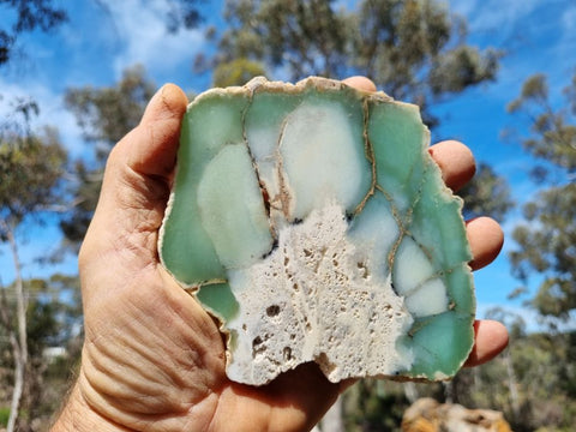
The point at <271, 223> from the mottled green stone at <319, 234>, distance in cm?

They're about 1.8 cm apart.

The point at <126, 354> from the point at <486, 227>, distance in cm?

They're about 15.3 cm apart.

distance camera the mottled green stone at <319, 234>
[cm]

Somewhere near 28.0 cm.

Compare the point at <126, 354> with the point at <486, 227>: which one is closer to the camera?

I'd say the point at <126, 354>.

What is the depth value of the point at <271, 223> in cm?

27.6 cm.

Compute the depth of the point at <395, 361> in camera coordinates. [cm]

It's roughly 28.7 cm from the lens.

